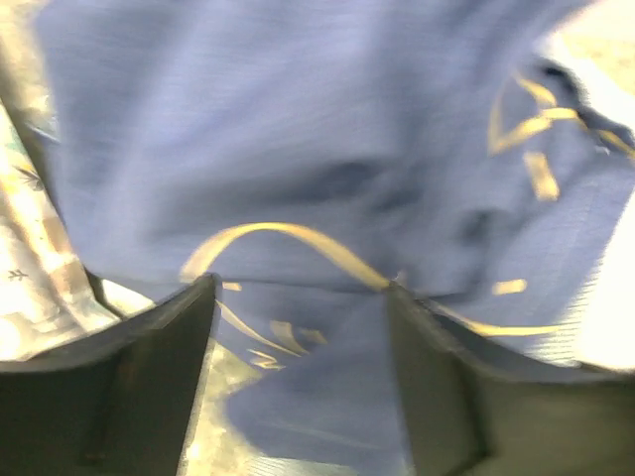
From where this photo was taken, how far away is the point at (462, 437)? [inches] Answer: 2.7 in
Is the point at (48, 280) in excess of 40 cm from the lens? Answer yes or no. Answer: no
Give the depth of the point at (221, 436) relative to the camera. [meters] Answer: 0.351 m
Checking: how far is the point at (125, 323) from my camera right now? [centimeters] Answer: 9.7 cm
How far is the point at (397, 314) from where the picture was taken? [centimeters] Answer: 12.6 cm
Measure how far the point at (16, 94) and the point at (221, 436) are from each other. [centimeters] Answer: 36.7 cm
